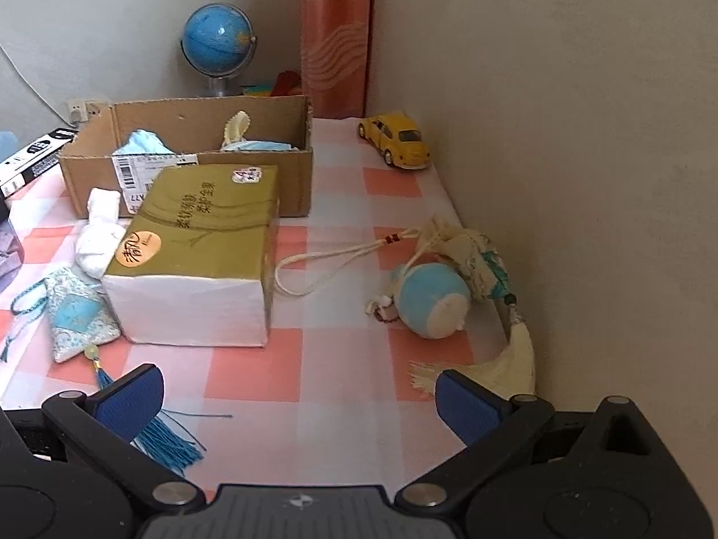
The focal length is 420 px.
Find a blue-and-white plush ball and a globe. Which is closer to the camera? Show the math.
Blue-and-white plush ball: pixel (430, 294), depth ≈ 24.0 cm
Globe: pixel (219, 40), depth ≈ 98.9 cm
Depths: 24.0 < 98.9
Closer: blue-and-white plush ball
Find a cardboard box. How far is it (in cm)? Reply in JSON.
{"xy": [187, 124], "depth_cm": 43.3}
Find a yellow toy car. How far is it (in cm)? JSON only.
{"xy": [393, 135], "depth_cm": 43.0}
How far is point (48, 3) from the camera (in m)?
1.01
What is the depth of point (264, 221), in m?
0.26
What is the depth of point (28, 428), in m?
0.07
